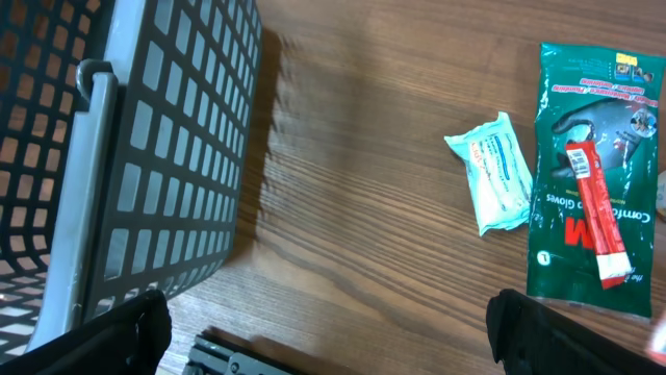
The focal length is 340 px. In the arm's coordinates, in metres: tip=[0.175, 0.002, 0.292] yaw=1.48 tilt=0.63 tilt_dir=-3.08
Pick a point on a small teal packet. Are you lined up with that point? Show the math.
Small teal packet: at (486, 147)
Going straight down, the gripper lands at: (360, 260)
Offset right in the picture ≈ 0.137 m
Offset up in the picture ≈ 0.123 m
Picture right, in the arm's axes = (cos(yaw), sin(yaw)) = (cos(1.48), sin(1.48)) = (0.091, 0.996)
Picture up, in the arm's axes = (-sin(yaw), cos(yaw)) = (-0.996, 0.091)
Move = offset right × picture right + offset up × picture up = 0.137 × (0.091, 0.996) + 0.123 × (-0.996, 0.091) = (-0.110, 0.148) m
New position = tip + move = (0.175, 0.002) + (-0.110, 0.148) = (0.065, 0.150) m
Length of the move = √((-0.110)² + 0.148²) = 0.184 m
Lined up (within 0.02 m)? 0.184 ≥ 0.02, so no
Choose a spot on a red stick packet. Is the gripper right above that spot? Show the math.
Red stick packet: at (614, 264)
Going straight down, the gripper lands at: (360, 260)
Offset right in the picture ≈ 0.264 m
Offset up in the picture ≈ 0.001 m
Picture right, in the arm's axes = (cos(yaw), sin(yaw)) = (cos(1.48), sin(1.48)) = (0.091, 0.996)
Picture up, in the arm's axes = (-sin(yaw), cos(yaw)) = (-0.996, 0.091)
Move = offset right × picture right + offset up × picture up = 0.264 × (0.091, 0.996) + 0.001 × (-0.996, 0.091) = (0.023, 0.263) m
New position = tip + move = (0.175, 0.002) + (0.023, 0.263) = (0.198, 0.265) m
Length of the move = √(0.023² + 0.263²) = 0.264 m
Lined up (within 0.02 m)? 0.264 ≥ 0.02, so no
